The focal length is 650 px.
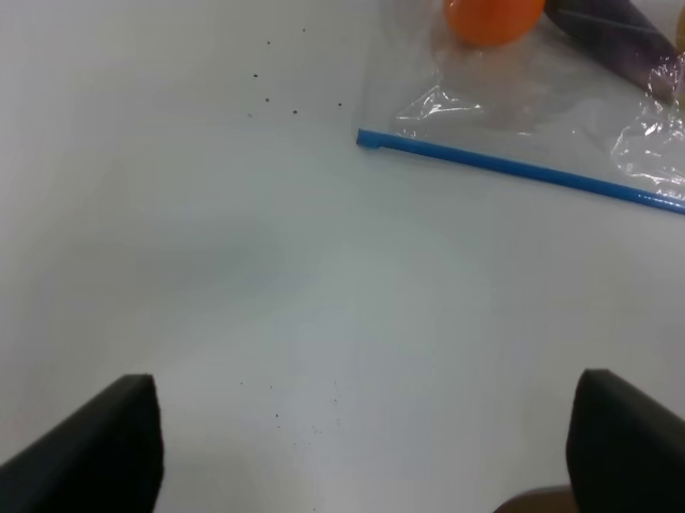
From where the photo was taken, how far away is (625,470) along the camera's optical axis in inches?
4.01

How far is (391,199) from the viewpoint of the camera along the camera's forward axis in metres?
0.43

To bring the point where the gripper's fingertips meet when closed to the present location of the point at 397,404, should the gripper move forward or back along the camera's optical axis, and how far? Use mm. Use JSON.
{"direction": "forward", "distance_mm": 235}

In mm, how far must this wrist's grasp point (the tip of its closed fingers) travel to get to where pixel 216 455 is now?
242

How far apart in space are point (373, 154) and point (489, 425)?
7.77 inches

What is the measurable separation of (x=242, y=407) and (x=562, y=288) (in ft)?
0.67

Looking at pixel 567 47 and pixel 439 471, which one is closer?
pixel 439 471

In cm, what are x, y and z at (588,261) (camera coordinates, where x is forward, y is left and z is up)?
(40.8, -15.0, 0.0)

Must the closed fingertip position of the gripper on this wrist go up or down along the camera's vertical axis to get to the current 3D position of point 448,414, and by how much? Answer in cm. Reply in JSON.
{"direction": "down", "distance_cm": 5.4}

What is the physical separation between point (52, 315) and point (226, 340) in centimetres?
10.1

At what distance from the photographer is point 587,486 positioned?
0.12 metres

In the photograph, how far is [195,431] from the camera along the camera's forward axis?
0.35m

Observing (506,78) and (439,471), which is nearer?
(439,471)

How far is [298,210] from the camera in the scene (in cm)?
42.1

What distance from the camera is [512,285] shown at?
0.40 m

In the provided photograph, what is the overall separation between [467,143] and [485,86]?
58 millimetres

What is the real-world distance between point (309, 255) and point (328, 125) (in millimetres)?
109

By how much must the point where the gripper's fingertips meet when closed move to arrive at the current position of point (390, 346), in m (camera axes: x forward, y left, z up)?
(0.251, -0.021, -0.020)

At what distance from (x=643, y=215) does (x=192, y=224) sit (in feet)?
0.96

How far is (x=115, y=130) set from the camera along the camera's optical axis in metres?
0.45

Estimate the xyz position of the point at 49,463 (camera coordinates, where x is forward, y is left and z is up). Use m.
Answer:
(0.089, 0.041, -0.028)

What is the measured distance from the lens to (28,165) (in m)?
0.43

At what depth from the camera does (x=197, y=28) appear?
0.50 m

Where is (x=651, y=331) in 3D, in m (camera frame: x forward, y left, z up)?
(0.384, -0.177, -0.042)
